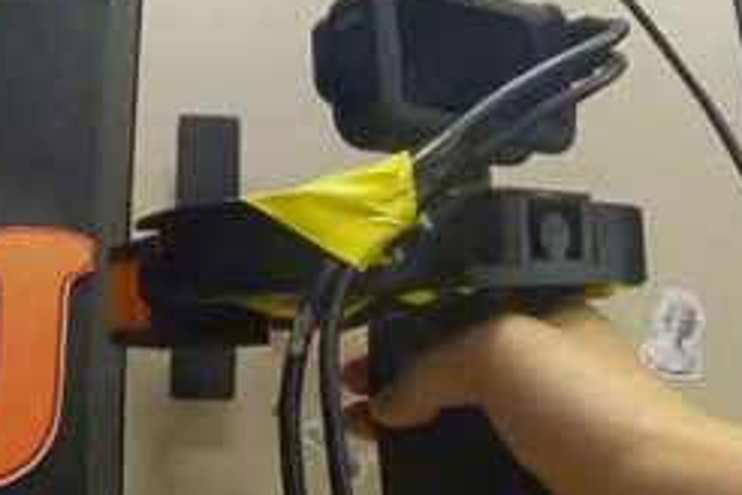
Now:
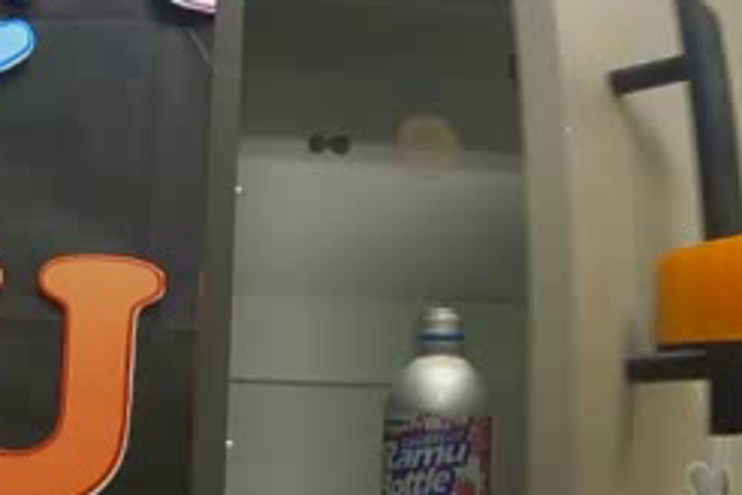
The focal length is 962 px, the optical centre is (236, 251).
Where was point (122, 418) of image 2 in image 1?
[53, 391]
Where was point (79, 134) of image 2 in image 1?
[10, 107]
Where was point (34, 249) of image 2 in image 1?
out of view
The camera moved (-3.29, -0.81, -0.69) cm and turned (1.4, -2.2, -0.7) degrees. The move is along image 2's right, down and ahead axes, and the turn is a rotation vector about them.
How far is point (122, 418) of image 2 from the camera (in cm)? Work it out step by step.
Match in image 1: (53, 391)
Lens distortion: too large to triangulate
Estimated depth ~ 90.5 cm
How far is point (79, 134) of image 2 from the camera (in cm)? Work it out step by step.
Match in image 1: (10, 107)
Lens distortion: too large to triangulate
Estimated depth ~ 103.3 cm
